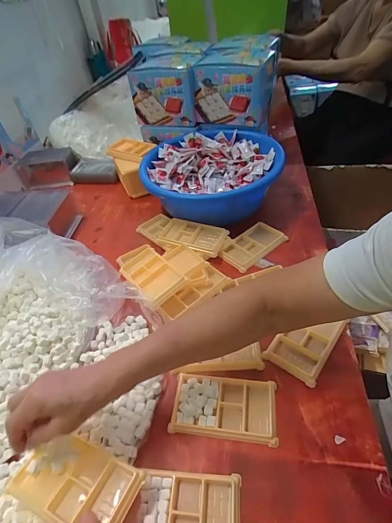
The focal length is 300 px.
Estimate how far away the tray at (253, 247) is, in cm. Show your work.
Edge pixels: (227, 263), (273, 227)
Physical span: about 12.1 cm
Span in the image = sqrt((273 - 227)^2 + (263 - 227)^2) = 58 px
Distance from the camera = focal length * physical span / span in the image = 300 * 12.1 / 58 = 62.6 cm
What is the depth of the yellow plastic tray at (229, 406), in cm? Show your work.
Edge pixels: (174, 400), (275, 415)
Physical span: about 13.9 cm
Span in the image = sqrt((275 - 174)^2 + (415 - 400)^2) = 102 px
Distance from the camera = focal length * physical span / span in the image = 300 * 13.9 / 102 = 40.9 cm
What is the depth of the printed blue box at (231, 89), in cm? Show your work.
Edge pixels: (262, 34), (263, 132)
Physical span: about 26.5 cm
Span in the image = sqrt((263 - 262)^2 + (132 - 34)^2) = 98 px
Distance from the camera = focal length * physical span / span in the image = 300 * 26.5 / 98 = 81.1 cm
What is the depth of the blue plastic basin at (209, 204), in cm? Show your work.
Edge pixels: (138, 171), (282, 171)
Physical span: about 34.3 cm
Span in the image = 282 - 138 = 144 px
Distance from the camera = focal length * physical span / span in the image = 300 * 34.3 / 144 = 71.5 cm
